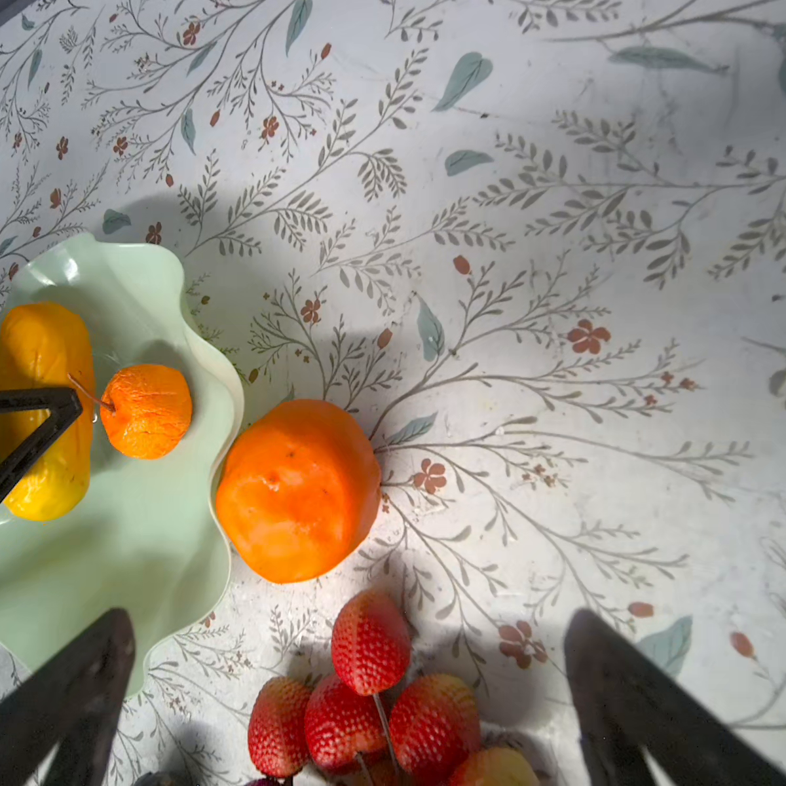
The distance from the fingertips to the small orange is 19.2 cm.
